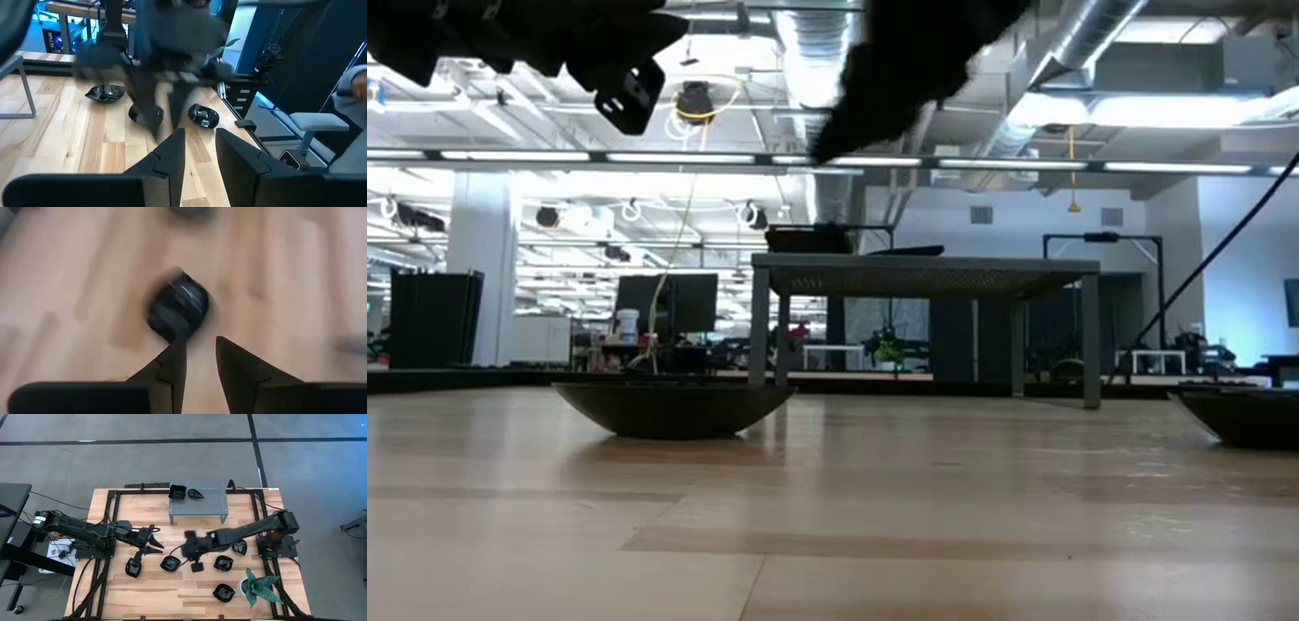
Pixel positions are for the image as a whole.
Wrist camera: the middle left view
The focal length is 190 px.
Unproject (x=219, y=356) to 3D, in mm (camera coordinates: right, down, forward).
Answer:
(19, 22, 96)

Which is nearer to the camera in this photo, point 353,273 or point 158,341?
point 158,341

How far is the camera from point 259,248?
12.43 inches

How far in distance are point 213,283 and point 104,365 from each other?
188 millimetres

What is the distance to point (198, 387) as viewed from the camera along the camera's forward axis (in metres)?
0.23

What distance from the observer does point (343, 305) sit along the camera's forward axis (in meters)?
0.30

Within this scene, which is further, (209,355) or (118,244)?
(118,244)

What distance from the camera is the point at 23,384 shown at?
21.7 centimetres

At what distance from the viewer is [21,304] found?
24.6 cm

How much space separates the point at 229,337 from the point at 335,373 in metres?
0.16

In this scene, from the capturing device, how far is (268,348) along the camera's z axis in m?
0.26

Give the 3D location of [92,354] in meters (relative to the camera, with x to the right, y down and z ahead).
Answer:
(-0.115, 0.053, 0.235)

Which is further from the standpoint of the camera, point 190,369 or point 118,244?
point 118,244

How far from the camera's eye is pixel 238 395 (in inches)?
2.93

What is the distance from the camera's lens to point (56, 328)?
0.789ft

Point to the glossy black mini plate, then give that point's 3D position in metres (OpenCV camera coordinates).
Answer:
(178, 313), at (-0.006, 0.002, 0.240)

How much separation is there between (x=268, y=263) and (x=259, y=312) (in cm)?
9.1

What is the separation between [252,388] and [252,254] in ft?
0.96
